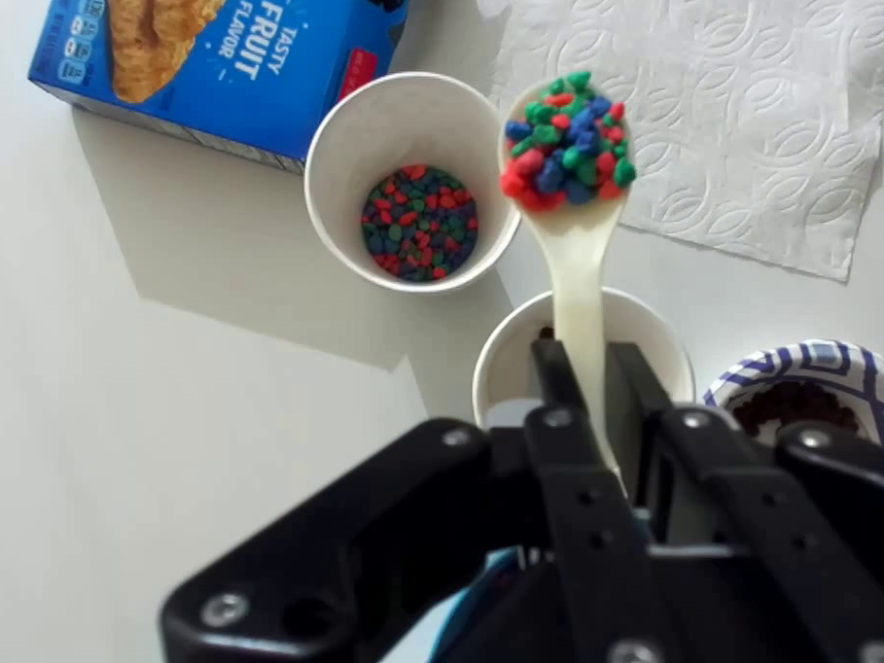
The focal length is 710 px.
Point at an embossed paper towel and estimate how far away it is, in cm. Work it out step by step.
Pixel: (743, 52)
Edge pixels: (500, 48), (881, 128)
Span in the image = √((881 - 500)² + (128 - 48)²) = 389 px
True span ≈ 22.0 cm
Distance = focal length × true span / span in the image = 710 × 22.0 / 389 = 40.2 cm
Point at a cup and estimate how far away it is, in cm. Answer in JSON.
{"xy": [414, 120], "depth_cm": 32.2}
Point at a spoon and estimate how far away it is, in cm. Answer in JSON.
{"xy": [575, 228], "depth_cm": 18.5}
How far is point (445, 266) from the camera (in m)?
0.379
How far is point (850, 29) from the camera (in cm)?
40.5
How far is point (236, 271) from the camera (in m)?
0.392
